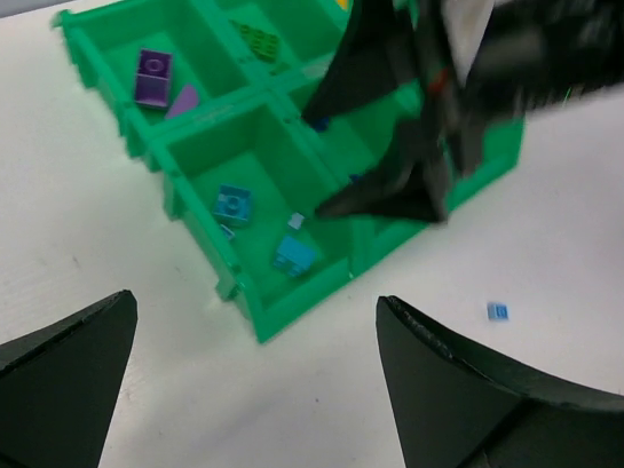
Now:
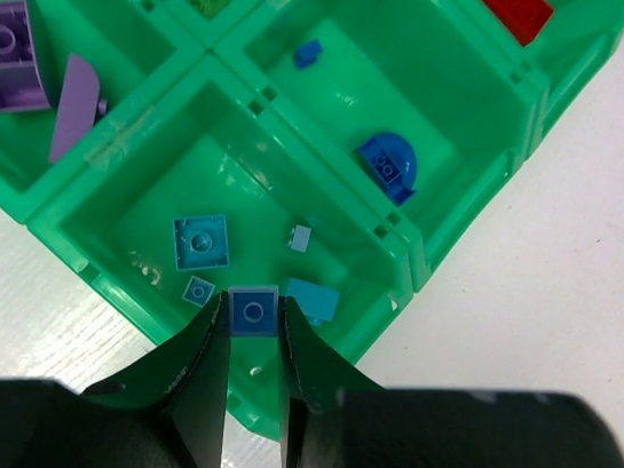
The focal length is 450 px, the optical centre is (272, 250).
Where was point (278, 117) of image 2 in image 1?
[298, 129]
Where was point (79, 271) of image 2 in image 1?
[169, 171]
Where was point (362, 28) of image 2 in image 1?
[357, 116]
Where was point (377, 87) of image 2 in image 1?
[362, 154]
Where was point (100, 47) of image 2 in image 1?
[199, 90]
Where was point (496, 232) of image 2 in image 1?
[431, 263]
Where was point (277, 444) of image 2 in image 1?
[250, 359]
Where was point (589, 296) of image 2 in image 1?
[496, 326]
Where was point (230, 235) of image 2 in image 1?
[250, 211]
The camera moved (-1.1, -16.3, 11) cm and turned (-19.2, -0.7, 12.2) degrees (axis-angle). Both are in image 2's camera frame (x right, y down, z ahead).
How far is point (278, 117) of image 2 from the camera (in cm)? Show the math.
Match in image 1: (298, 129)
Lens distortion: small
Without the rotation = (298, 129) rotated by (19.2, 0.7, -12.2) degrees = (260, -59)
Disparity in y = -59 − 117 = -176 px
Pixels from centre = -59 − 250 = -309 px
Depth = (focal length × move down − pixels from centre × move ahead) / disparity = (450 × (-16.3) − (-309) × 11) / (-176) = (-7335 − (-3399)) / (-176) = -3936 / (-176) = 22.4 cm
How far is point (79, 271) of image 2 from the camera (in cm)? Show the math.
Match in image 1: (169, 171)
Lens distortion: small
Without the rotation = (169, 171) rotated by (19.2, 0.7, -12.2) degrees = (130, 28)
Disparity in y = 28 − 271 = -243 px
Pixels from centre = 28 − 250 = -222 px
Depth = (focal length × move down − pixels from centre × move ahead) / disparity = (450 × (-16.3) − (-222) × 11) / (-243) = (-7335 − (-2442)) / (-243) = -4893 / (-243) = 20.1 cm
